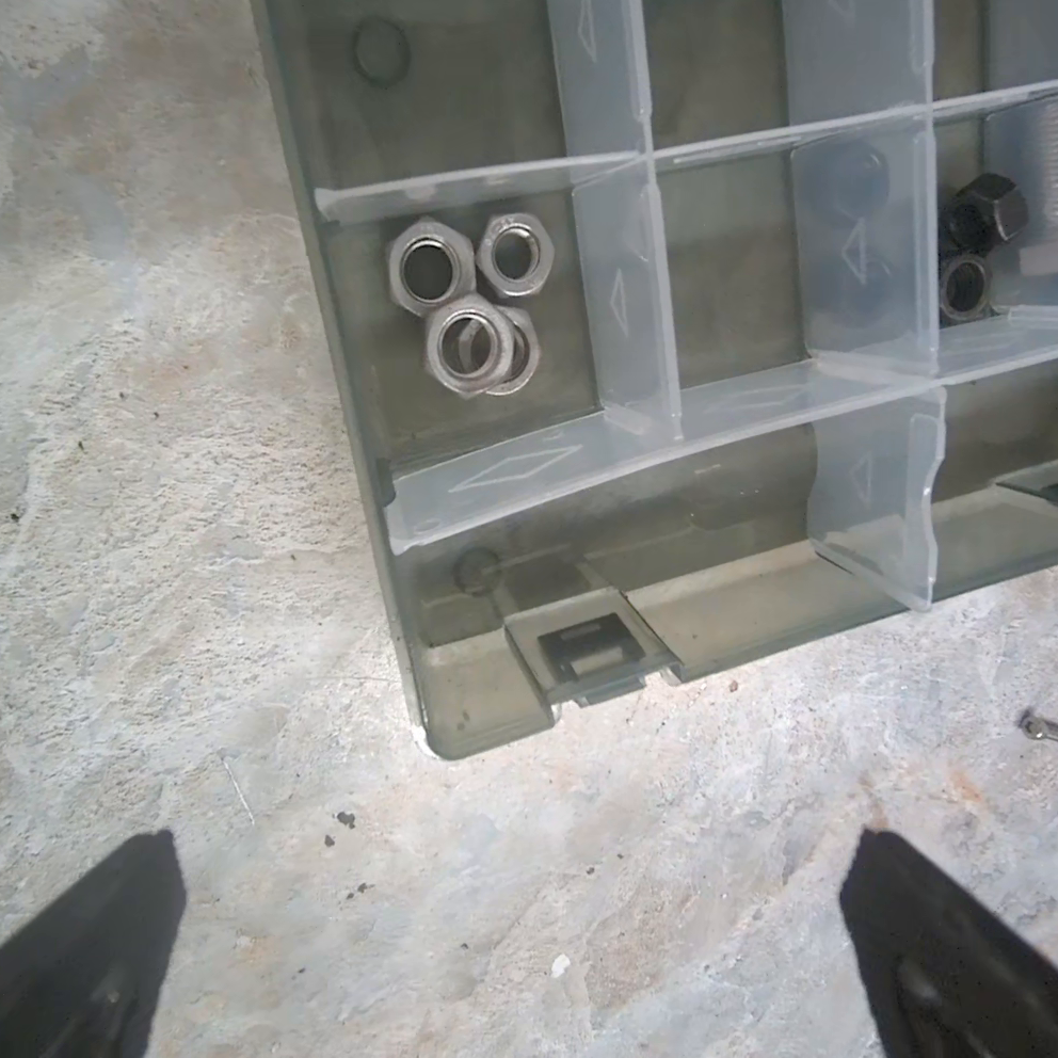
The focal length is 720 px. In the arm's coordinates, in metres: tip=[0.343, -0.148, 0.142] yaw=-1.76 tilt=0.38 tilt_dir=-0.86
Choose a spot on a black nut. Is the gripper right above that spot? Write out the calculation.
Black nut: at (987, 215)
Going straight down, the gripper lands at: (405, 552)
Error right in the picture: about 0.185 m
Error up in the picture: about 0.097 m
Picture right, in the arm's axes = (cos(yaw), sin(yaw)) = (cos(-1.76), sin(-1.76)) = (-0.188, -0.982)
Picture up, in the arm's axes = (-sin(yaw), cos(yaw)) = (0.982, -0.188)
Move = error right * picture right + error up * picture up = 0.185 * (-0.188, -0.982) + 0.097 * (0.982, -0.188) = (0.060, -0.200) m
New position = tip + move = (0.343, -0.148) + (0.060, -0.200) = (0.403, -0.348) m
Distance to move = sqrt(0.060^2 + (-0.200)^2) = 0.209 m
Lined up (within 0.02 m)? 0.209 >= 0.02, so no
